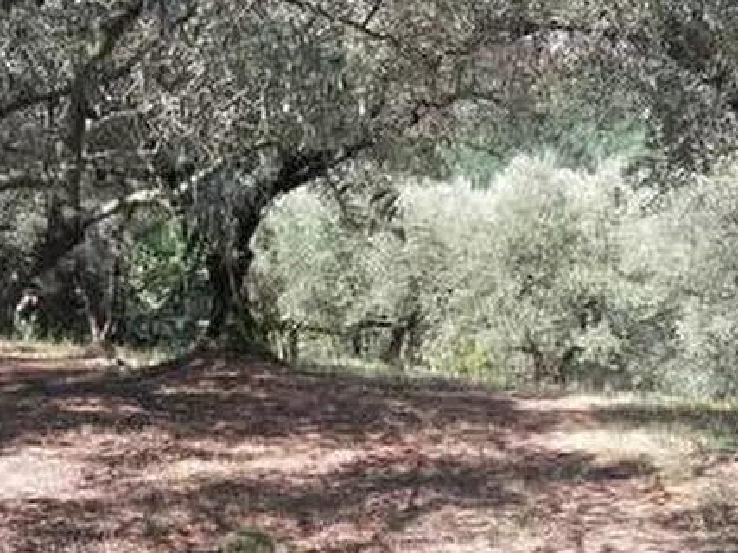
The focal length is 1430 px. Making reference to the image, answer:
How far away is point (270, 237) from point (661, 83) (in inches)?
1040

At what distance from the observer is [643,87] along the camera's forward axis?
1296cm

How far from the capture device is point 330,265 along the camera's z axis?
143ft

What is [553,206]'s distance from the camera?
42.8m

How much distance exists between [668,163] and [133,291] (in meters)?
15.9

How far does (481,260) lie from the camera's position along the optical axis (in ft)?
141

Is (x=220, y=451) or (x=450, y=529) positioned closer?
(x=450, y=529)

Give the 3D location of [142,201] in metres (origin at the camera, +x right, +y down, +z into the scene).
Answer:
(-1.10, -0.37, 6.90)

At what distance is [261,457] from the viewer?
1308cm

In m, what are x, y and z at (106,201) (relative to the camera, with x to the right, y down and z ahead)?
(-1.39, -0.40, 7.51)

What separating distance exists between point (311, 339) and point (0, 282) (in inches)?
1366

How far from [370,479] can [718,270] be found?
18082 mm

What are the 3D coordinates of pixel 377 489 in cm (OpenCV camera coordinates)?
(7, 178, 1189)

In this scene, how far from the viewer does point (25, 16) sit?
681 centimetres

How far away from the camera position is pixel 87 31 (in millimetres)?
6984

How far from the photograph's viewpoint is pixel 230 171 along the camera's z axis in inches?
275

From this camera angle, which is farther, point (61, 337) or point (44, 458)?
point (61, 337)

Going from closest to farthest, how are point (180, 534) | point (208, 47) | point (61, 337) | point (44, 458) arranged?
point (208, 47), point (180, 534), point (44, 458), point (61, 337)

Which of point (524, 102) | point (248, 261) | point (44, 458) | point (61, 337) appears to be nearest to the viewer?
point (44, 458)

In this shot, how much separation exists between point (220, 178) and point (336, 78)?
0.71 metres

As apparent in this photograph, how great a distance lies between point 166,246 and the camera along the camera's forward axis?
914 inches

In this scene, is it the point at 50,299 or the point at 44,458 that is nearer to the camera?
the point at 44,458

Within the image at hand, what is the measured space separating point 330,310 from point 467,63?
3137 cm
